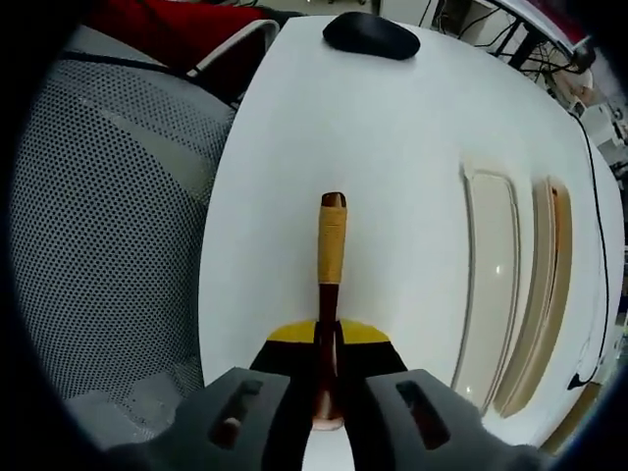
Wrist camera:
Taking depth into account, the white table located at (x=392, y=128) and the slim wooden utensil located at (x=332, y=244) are 3.8 inches apart.
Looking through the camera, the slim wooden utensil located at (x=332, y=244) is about 4.8 inches away.
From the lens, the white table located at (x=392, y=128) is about 5.3 inches away.
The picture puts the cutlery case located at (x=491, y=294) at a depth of 4.4 inches.
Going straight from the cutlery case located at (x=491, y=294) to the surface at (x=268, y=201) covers 6.9 inches.
